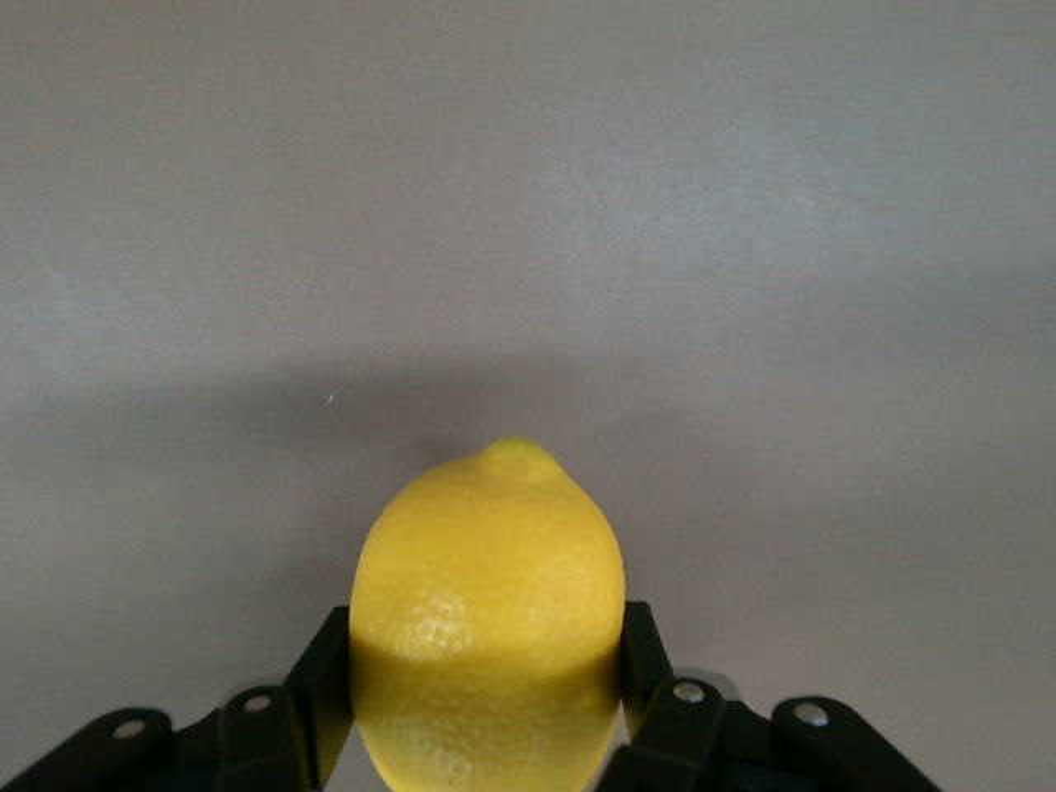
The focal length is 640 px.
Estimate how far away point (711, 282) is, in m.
0.198
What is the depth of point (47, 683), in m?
0.216
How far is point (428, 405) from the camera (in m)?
0.204
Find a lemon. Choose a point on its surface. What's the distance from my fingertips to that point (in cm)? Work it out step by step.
Where the fingertips would meet: at (490, 631), depth ≈ 16.4 cm
Lemon: at (485, 619), depth ≈ 12.2 cm
Ahead = object depth − fingertip depth = 12.2 − 16.4 = -4.2 cm
Right of the fingertips ≈ 0.2 cm
Down from the fingertips ≈ -1.7 cm
Distance = √(ahead² + right² + down²) = √((-4.2)² + 0.2² + (-1.7)²) = 4.5 cm
